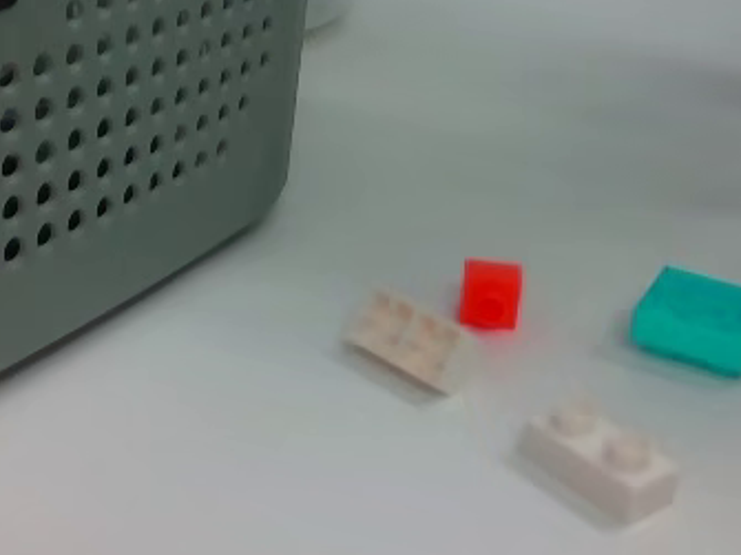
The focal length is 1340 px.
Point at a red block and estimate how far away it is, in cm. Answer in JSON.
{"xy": [492, 284], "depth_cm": 36.0}
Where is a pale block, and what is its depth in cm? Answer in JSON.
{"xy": [423, 346], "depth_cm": 33.3}
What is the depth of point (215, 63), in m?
0.35
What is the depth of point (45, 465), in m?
0.29
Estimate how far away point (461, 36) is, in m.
0.62
